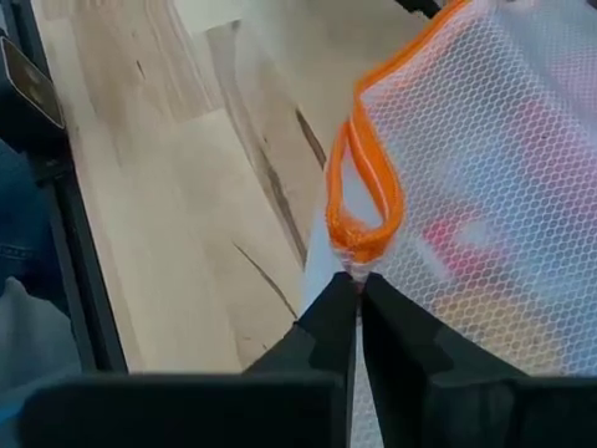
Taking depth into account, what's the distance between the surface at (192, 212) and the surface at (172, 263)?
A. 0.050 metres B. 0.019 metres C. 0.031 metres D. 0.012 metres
C. 0.031 metres
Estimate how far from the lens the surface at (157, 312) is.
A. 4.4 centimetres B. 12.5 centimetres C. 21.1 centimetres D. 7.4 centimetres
C. 21.1 centimetres
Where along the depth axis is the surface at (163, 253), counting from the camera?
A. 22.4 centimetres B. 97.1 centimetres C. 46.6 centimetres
A. 22.4 centimetres
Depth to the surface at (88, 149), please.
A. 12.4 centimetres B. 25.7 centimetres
B. 25.7 centimetres
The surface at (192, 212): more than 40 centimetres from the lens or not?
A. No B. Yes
A. No
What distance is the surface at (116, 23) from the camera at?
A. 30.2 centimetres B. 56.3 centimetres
A. 30.2 centimetres
